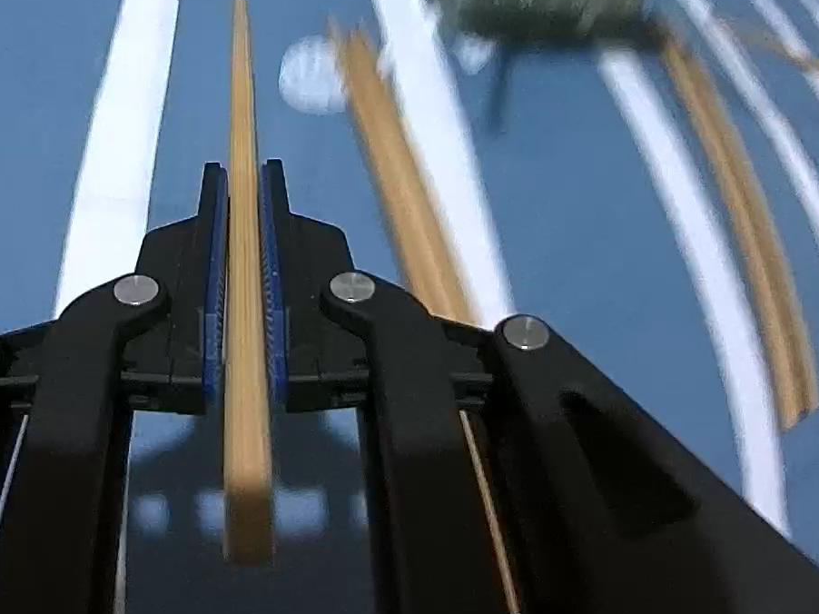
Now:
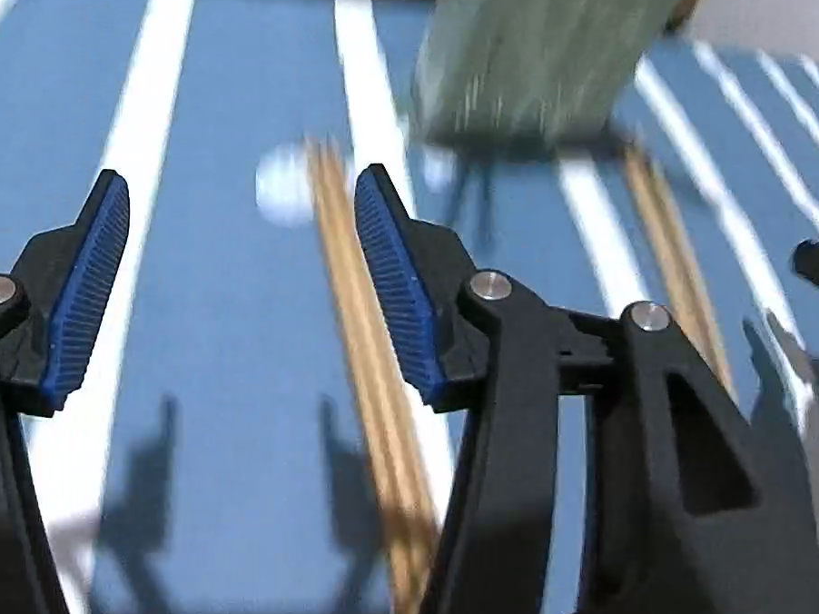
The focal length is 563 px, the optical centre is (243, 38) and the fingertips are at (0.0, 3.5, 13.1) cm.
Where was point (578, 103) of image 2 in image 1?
out of view
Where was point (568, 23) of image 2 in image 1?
out of view
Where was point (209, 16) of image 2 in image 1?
out of view
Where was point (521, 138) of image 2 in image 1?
[557, 23]
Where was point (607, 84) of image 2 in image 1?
out of view
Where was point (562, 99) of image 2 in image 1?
out of view
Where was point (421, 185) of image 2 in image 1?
[459, 71]
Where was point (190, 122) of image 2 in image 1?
[201, 14]
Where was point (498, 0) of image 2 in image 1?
out of view
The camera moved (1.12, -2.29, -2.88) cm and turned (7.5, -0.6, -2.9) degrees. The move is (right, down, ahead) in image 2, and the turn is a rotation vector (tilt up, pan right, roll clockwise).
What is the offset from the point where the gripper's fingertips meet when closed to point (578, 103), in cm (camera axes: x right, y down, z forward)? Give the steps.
In image 1: out of view, so can't triangulate
Depth by eye ≈ 28.4 cm
Right of the camera ≈ 19.5 cm
Down from the camera ≈ 3.8 cm
From the fingertips = (right, down, depth) − fingertips = (19.5, 3.8, 28.4) − (0.0, 3.5, 13.1) = (19.5, 0.3, 15.3) cm
Between the fingers? no
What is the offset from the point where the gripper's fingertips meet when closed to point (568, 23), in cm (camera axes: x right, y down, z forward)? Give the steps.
In image 1: out of view, so can't triangulate
Depth by eye ≈ 24.5 cm
Right of the camera ≈ 16.1 cm
Down from the camera ≈ -0.7 cm
From the fingertips = (right, down, depth) − fingertips = (16.1, -0.7, 24.5) − (0.0, 3.5, 13.1) = (16.1, -4.2, 11.4) cm
Between the fingers? no
